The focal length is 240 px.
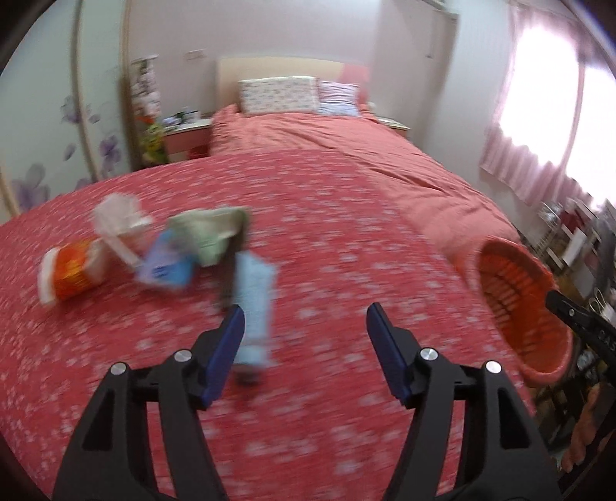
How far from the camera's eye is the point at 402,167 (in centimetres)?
113.1

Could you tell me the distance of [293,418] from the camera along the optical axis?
0.131m

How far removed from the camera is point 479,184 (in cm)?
202.2

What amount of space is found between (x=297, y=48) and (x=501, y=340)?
94.12 inches

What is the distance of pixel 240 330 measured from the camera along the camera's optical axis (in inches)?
4.16

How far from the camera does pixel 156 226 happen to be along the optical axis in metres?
0.256

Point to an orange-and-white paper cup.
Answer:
(71, 271)

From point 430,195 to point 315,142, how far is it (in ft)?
2.360

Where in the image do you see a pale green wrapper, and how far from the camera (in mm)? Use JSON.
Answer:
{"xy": [208, 231], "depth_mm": 212}

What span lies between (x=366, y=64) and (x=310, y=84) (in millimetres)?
738

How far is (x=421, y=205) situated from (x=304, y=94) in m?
1.524

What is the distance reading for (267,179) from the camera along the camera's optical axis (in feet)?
1.171

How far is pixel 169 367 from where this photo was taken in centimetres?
6.3

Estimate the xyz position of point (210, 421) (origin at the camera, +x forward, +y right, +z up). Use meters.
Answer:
(0.120, -0.065, -0.114)

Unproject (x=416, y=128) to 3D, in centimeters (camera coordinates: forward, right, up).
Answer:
(250.5, 139.8, 158.1)

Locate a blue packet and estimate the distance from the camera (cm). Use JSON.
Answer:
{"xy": [165, 266], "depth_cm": 19.0}

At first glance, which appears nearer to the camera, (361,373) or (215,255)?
(361,373)

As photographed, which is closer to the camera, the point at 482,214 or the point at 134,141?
the point at 482,214

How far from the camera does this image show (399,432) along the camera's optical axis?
12.2cm

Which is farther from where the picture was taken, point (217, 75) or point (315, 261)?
point (217, 75)

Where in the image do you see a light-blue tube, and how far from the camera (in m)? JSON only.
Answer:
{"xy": [254, 308], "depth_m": 0.170}
